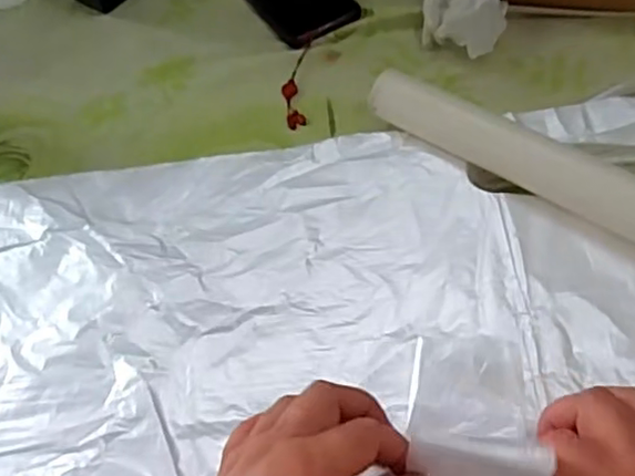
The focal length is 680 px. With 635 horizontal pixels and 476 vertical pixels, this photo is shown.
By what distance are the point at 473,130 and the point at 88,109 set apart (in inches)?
13.07

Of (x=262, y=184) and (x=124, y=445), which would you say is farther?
(x=262, y=184)

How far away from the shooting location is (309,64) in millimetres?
593

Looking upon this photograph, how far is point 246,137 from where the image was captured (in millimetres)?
555

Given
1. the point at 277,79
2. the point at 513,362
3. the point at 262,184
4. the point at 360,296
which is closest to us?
the point at 513,362

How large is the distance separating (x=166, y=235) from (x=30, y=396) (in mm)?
130

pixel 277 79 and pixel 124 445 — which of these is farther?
pixel 277 79

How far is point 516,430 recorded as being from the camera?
0.38m

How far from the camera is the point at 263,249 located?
18.63 inches

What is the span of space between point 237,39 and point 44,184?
21.1 cm

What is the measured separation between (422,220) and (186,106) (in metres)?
0.24

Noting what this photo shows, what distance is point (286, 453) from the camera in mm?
335

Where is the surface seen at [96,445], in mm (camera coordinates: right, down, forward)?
(-125, 118, 414)

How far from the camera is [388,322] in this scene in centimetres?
43.2

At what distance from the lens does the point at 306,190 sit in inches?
19.49

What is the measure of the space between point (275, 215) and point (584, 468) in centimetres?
26.3

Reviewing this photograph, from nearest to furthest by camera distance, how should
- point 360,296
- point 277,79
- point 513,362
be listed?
point 513,362
point 360,296
point 277,79

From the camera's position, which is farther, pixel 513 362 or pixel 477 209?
pixel 477 209

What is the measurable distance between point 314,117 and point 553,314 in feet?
0.84

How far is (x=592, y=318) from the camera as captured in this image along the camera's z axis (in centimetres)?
41.2

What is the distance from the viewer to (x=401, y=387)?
0.41 meters

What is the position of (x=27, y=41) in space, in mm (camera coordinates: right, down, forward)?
(-274, -189, 658)

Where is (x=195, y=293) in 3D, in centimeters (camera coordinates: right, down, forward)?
(-7.9, 3.5, 45.9)
